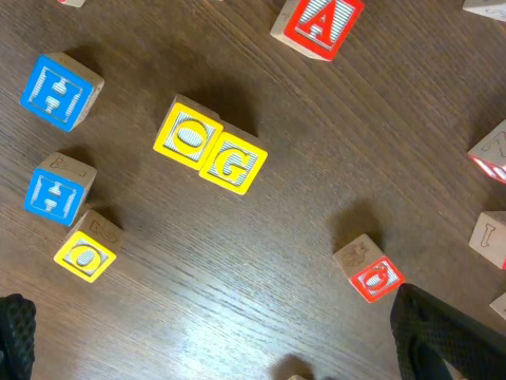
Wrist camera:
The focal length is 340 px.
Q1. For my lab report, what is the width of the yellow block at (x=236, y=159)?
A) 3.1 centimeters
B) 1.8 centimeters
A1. A

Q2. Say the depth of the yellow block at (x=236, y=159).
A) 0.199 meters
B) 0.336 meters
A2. A

